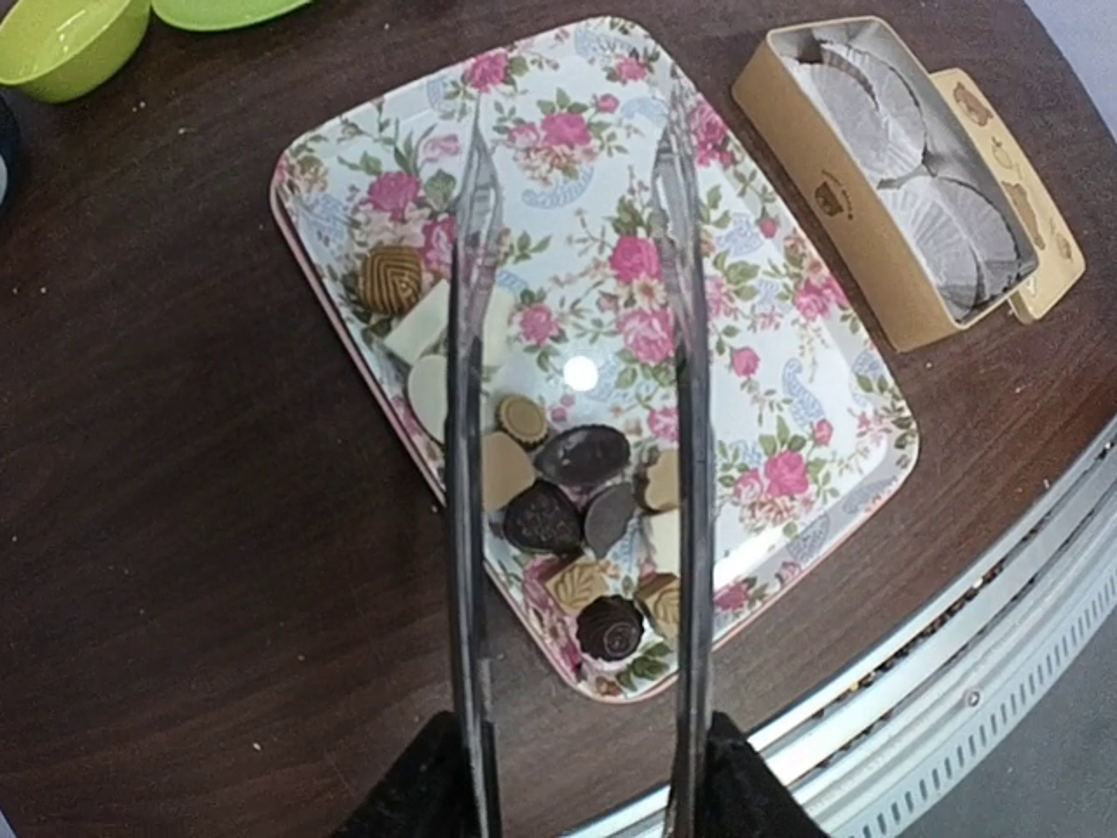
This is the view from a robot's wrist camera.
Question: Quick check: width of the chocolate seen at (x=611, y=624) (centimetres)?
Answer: 2.7 cm.

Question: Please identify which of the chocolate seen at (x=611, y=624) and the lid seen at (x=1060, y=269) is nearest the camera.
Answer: The chocolate.

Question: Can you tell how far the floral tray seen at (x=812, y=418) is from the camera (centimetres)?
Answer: 27.4 cm.

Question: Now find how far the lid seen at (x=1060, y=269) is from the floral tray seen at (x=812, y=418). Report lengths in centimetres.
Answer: 27.5 cm.

